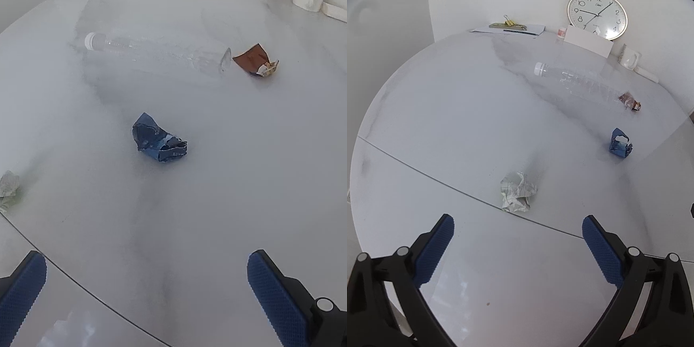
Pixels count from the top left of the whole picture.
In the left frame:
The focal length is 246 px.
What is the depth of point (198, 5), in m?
0.41
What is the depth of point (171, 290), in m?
0.21
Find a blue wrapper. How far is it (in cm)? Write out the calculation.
Location: (158, 139)
Edges: (133, 125), (179, 158)
Apparent size = √((179 − 133)² + (158 − 125)²) = 57 px
Real size ≈ 6.1 cm
Distance = focal length × real size / apparent size = 246 × 6.1 / 57 = 26.3 cm
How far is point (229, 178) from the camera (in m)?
0.24
